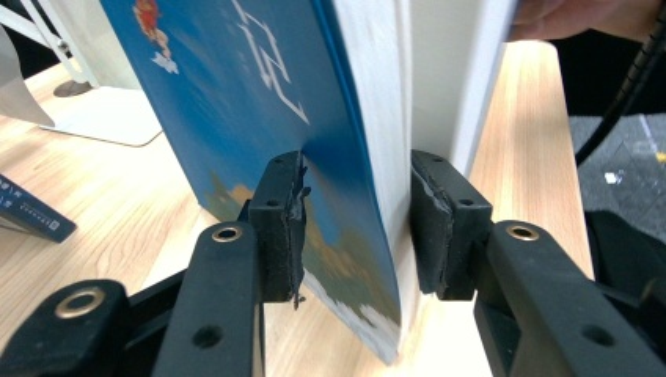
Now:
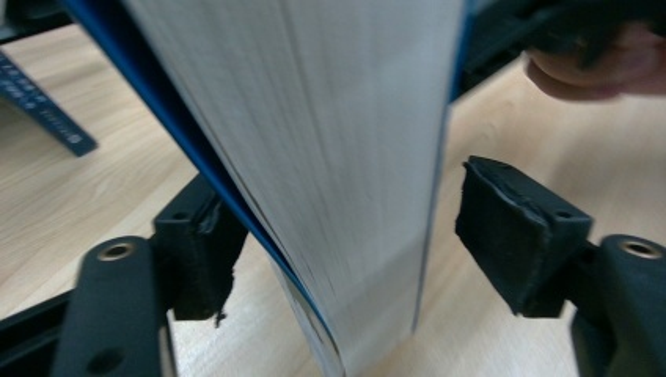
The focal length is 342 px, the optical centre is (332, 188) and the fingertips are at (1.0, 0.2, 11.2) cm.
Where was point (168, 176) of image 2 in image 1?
[168, 235]
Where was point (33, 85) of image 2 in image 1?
[8, 182]
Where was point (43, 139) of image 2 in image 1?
[7, 235]
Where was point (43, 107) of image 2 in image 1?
[21, 202]
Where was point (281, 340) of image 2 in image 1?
[335, 338]
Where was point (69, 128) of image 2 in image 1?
[48, 215]
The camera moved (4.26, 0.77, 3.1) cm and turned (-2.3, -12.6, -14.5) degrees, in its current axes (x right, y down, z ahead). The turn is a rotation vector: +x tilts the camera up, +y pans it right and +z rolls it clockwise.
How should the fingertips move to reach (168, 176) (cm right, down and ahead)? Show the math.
Same point in image 1: (168, 235)
Lens distortion: small
Corrected for the turn = (168, 235) rotated by (2.3, 12.6, 14.5) degrees = (248, 188)
Disparity in x = 248 - 168 = 80 px
Pixels from centre = 248 - 332 = -84 px
Depth = (focal length * move right - pixels from centre * move ahead) / disparity = (342 * 4.26 - (-84) * 3.1) / 80 = (1456.92 - (-260.4)) / 80 = 1717.32 / 80 = 21.5 cm
Right of the camera = (x - centre x) * depth / focal length = (168 - 332) * 21.5 / 342 = -10.3 cm
Down from the camera = (y - centre y) * depth / focal length = (176 - 188) * 21.5 / 342 = -0.8 cm
From the fingertips = (right, down, depth) - fingertips = (-10.3, -0.8, 21.5) - (1.0, 0.2, 11.2) = (-11.3, -1.0, 10.3) cm
Between the fingers? no
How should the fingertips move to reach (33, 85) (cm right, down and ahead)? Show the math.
Same point in image 1: (8, 182)
Lens distortion: small
Corrected for the turn = (8, 182) rotated by (2.3, 12.6, 14.5) degrees = (137, 110)
Disparity in x = 137 - 33 = 104 px
Pixels from centre = 137 - 332 = -195 px
Depth = (focal length * move right - pixels from centre * move ahead) / disparity = (342 * 4.26 - (-195) * 3.1) / 104 = (1456.92 - (-604.5)) / 104 = 2061.42 / 104 = 19.8 cm
Right of the camera ≈ -17.5 cm
Down from the camera ≈ -6.0 cm
From the fingertips = (right, down, depth) - fingertips = (-17.5, -6.0, 19.8) - (1.0, 0.2, 11.2) = (-18.5, -6.2, 8.6) cm
Between the fingers? no
